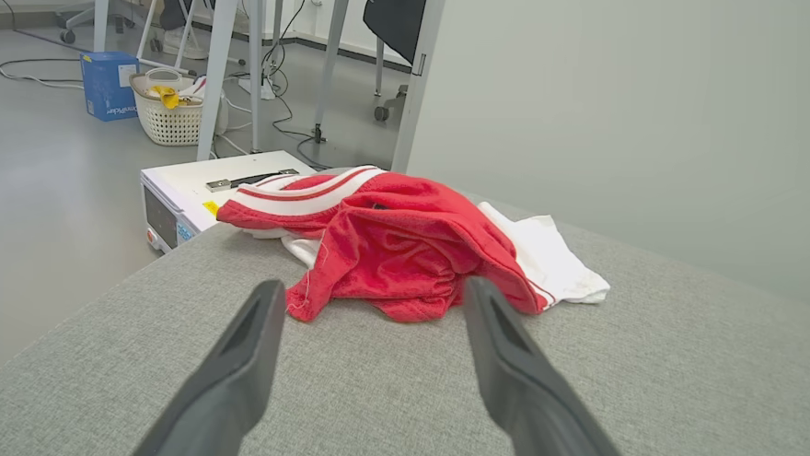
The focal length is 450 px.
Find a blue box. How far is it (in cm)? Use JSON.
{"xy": [109, 65], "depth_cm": 125.4}
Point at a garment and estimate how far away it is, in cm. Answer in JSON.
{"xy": [387, 234], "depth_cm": 28.1}
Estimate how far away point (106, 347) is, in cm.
24.7
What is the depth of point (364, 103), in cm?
194.2
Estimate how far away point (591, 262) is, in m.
0.39
